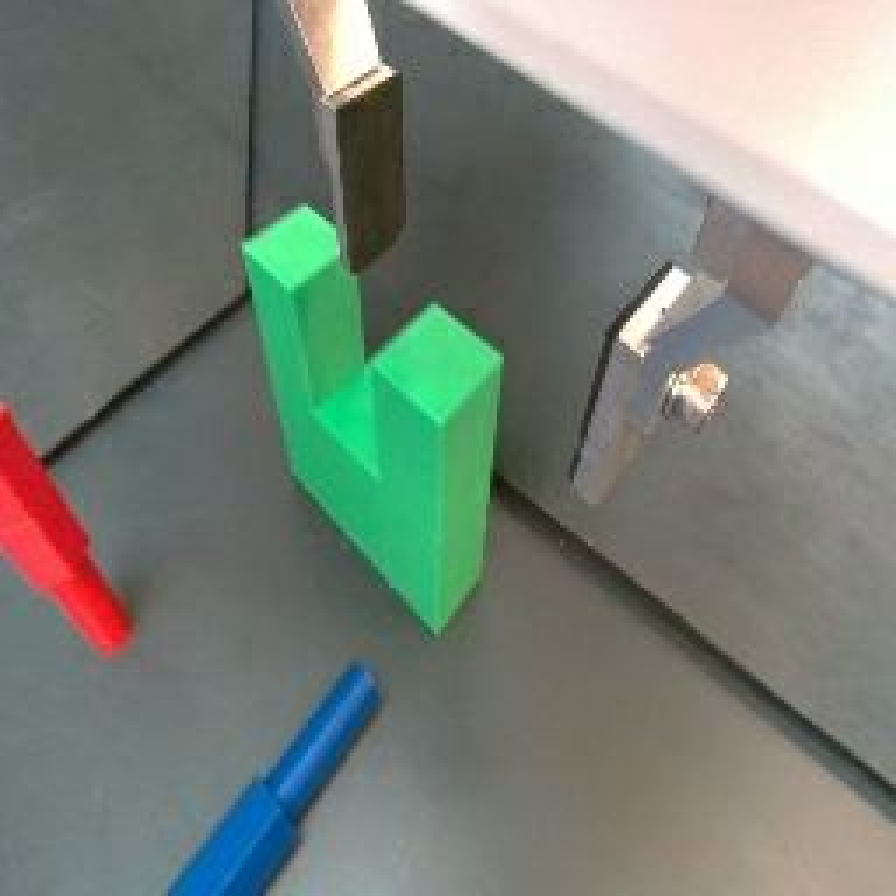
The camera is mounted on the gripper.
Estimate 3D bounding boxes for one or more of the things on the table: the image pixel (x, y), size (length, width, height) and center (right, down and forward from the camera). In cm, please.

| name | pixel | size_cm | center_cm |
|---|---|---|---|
| green U-shaped block | [397, 449] | [9.9, 3.2, 10.0] | [-3.0, -0.2, 22.2] |

